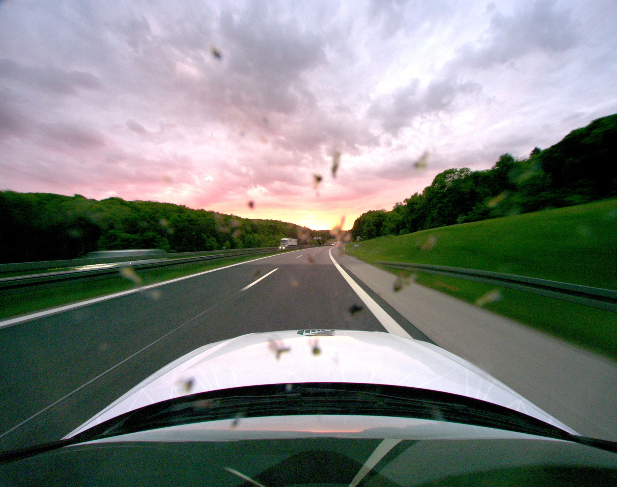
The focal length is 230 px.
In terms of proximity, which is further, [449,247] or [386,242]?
[386,242]

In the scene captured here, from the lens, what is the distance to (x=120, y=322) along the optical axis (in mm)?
4807

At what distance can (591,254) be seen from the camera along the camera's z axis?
6.35m

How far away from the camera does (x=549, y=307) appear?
14.0ft

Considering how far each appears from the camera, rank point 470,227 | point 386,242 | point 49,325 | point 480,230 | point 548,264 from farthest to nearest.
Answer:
point 386,242
point 470,227
point 480,230
point 548,264
point 49,325

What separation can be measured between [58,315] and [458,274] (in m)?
10.3

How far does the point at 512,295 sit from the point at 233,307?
650cm

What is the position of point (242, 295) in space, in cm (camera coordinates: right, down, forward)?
(-219, 163, 717)

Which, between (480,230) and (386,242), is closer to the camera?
(480,230)

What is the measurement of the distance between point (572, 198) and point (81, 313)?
84056 mm

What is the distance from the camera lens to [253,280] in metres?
9.91

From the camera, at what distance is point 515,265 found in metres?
7.62

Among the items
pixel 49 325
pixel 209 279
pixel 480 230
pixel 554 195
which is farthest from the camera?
pixel 554 195

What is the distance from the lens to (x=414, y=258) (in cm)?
1515

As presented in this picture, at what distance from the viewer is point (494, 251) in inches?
364

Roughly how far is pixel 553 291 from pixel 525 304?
901 mm

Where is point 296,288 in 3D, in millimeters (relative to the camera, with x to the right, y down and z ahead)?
(-599, 1621, 8163)

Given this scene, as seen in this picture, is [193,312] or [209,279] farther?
[209,279]

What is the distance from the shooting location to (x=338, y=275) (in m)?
11.4

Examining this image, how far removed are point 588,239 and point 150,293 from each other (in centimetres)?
1341

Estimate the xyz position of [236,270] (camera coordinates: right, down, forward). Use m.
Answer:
(-4.70, 1.72, 14.23)

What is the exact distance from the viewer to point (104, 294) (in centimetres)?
746

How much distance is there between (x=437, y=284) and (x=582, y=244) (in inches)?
157
